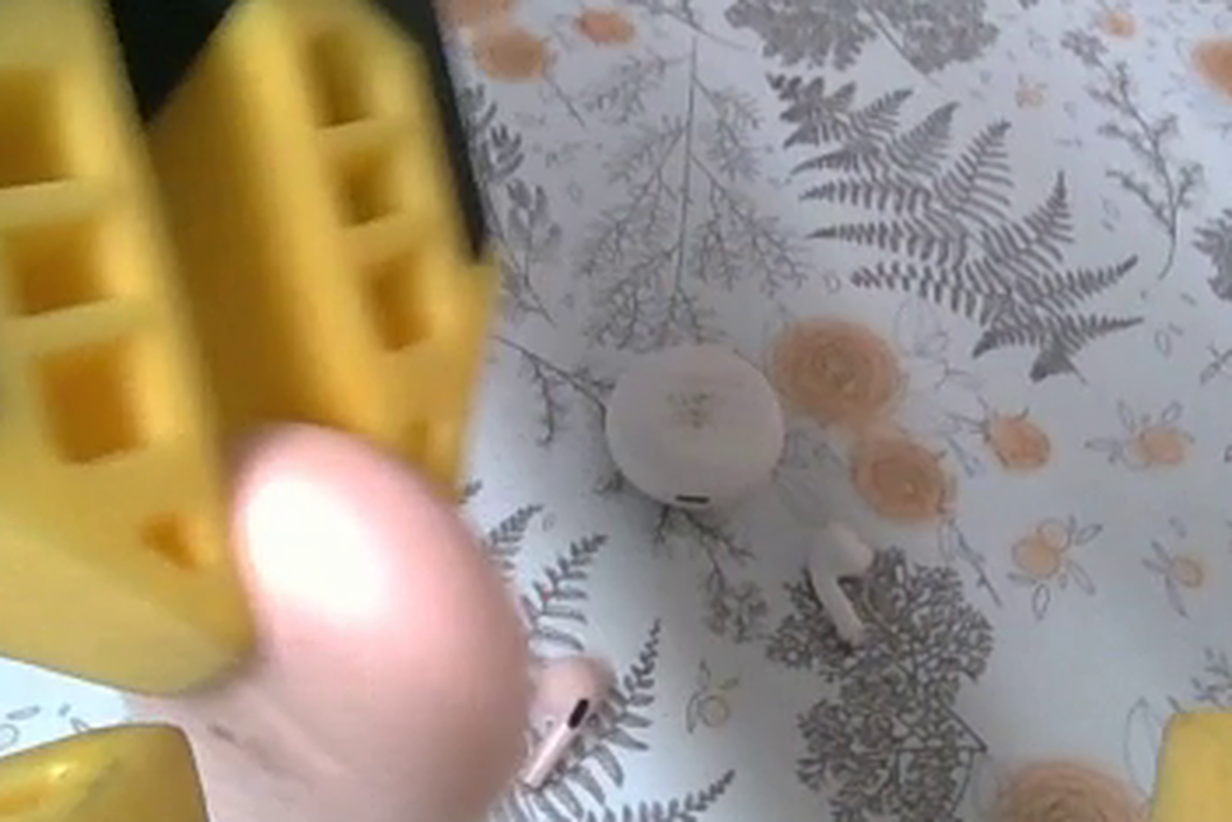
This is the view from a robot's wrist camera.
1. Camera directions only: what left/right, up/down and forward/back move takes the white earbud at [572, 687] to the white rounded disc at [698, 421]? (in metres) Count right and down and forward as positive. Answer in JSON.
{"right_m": 0.032, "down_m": -0.061, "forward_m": 0.039}
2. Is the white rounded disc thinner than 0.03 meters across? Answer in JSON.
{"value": false}
